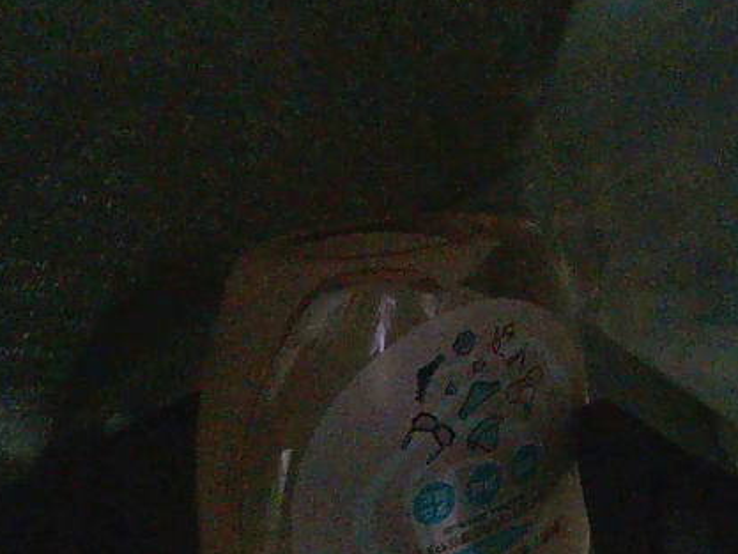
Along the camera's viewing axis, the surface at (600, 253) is 16.5 cm out.
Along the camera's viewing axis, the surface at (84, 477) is 10.1 cm out.
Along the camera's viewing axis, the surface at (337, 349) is 12.3 cm out.
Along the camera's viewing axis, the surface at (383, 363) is 12.3 cm out.
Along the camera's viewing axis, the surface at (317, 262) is 12.8 cm out.
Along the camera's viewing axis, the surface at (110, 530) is 10.1 cm out.
